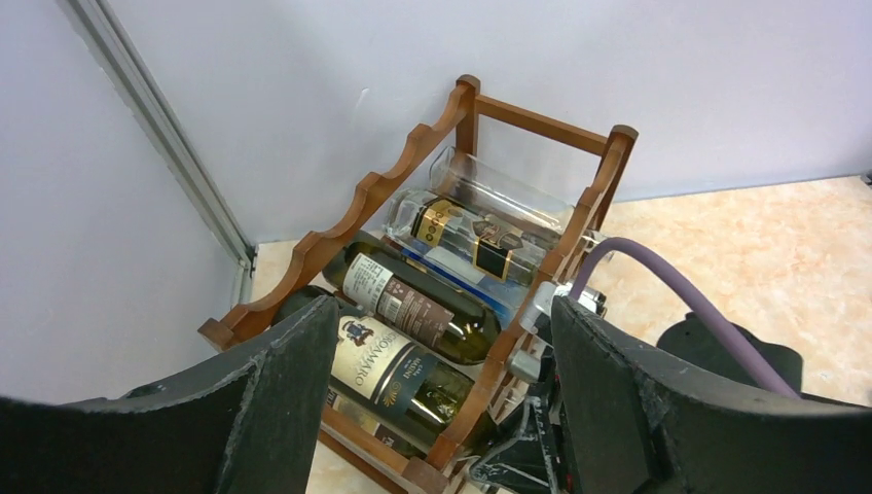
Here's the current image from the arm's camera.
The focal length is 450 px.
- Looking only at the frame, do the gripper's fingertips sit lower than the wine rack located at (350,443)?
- No.
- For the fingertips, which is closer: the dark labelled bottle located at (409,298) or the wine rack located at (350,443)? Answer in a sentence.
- Of the two candidates, the dark labelled bottle located at (409,298) and the wine rack, the one nearest the TCP is the wine rack.
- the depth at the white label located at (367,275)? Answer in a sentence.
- As far as I can tell, the white label located at (367,275) is 471 millimetres from the camera.
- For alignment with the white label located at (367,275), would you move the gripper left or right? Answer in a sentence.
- Measured against the claw, the white label located at (367,275) lies left.
